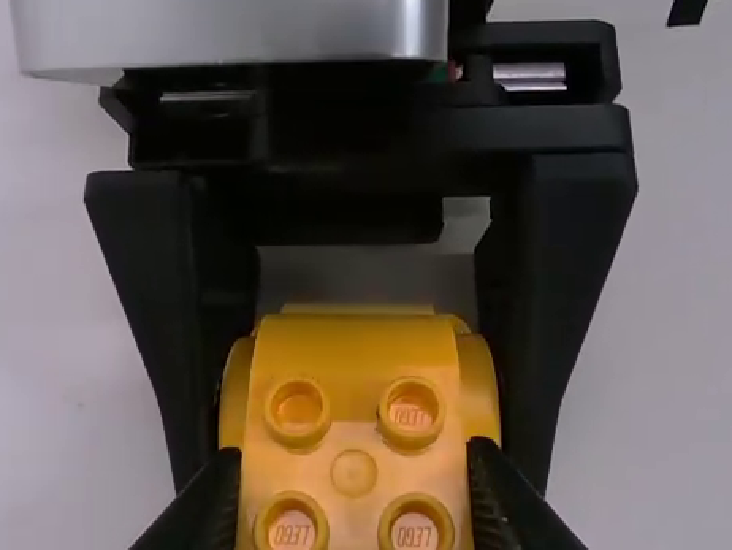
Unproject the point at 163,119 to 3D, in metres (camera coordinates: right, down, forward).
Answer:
(-0.036, -0.028, 0.109)

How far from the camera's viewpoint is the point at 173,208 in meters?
0.11

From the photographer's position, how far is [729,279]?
0.557 ft

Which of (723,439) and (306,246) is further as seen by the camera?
(306,246)

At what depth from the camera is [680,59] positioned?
0.725 ft

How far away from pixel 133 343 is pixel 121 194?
0.218 feet

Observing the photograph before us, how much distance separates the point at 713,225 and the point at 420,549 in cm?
14.4

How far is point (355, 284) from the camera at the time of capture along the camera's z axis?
0.563 ft

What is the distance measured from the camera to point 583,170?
105 millimetres

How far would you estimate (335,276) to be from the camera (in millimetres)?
173

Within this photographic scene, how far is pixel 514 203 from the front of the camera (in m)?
0.11

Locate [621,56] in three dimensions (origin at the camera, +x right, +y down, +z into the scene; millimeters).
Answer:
(92, -79, 222)

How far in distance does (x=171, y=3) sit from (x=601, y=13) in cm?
21.3

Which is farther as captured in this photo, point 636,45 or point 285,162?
point 636,45

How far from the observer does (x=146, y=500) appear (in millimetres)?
141

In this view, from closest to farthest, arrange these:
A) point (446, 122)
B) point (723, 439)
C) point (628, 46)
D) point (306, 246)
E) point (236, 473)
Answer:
point (236, 473), point (446, 122), point (723, 439), point (306, 246), point (628, 46)

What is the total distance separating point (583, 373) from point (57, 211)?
160mm

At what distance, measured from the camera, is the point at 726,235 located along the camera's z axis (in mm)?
178

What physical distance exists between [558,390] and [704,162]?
4.79 inches

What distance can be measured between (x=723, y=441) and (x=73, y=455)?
153 mm

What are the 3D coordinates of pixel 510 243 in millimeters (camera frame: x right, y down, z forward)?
(27, -6, 116)

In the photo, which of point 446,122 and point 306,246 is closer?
point 446,122

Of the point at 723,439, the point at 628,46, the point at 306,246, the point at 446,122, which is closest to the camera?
the point at 446,122
